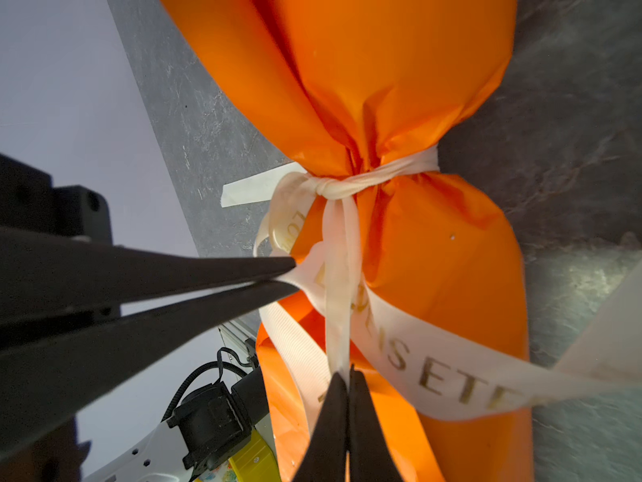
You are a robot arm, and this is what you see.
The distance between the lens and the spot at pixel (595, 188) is 9 cm.
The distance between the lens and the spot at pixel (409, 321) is 8 cm.
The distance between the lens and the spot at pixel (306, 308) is 12 cm.
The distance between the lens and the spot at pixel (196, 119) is 36 cm.
